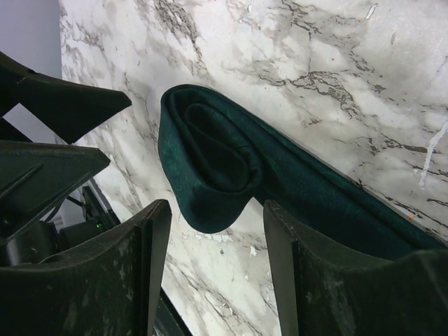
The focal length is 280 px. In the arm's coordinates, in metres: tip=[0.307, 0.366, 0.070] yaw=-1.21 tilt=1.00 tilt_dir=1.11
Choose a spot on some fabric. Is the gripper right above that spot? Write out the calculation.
Fabric: at (225, 157)
Going straight down, the gripper lands at: (215, 205)
Error right in the picture: about -0.015 m (as if seen from straight overhead; perspective puts the point's pixel right of the landing spot)
Error up in the picture: about 0.022 m
Picture right, in the arm's axes = (cos(yaw), sin(yaw)) = (cos(-1.21), sin(-1.21)) = (0.353, -0.936)
Picture up, in the arm's axes = (-sin(yaw), cos(yaw)) = (0.936, 0.353)
Move = error right * picture right + error up * picture up = -0.015 * (0.353, -0.936) + 0.022 * (0.936, 0.353) = (0.015, 0.022) m
Target = tip + move = (0.307, 0.366) + (0.015, 0.022) = (0.322, 0.388) m
Length of the move = sqrt(0.015^2 + 0.022^2) = 0.027 m
Lined up (within 0.02 m)? 0.027 >= 0.02, so no
